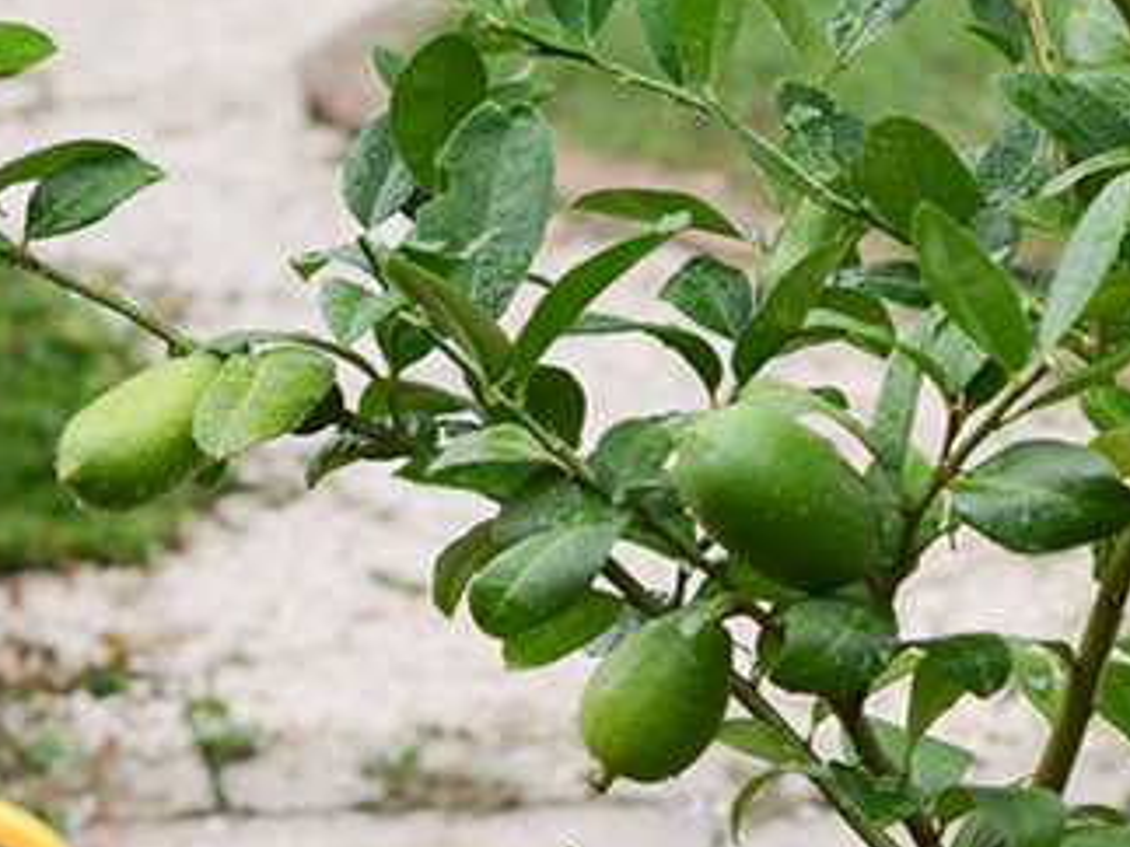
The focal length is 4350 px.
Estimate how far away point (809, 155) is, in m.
1.351
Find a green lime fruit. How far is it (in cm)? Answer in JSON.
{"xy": [778, 498], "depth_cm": 119.6}
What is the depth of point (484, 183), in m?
1.277
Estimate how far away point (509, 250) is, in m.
1.279
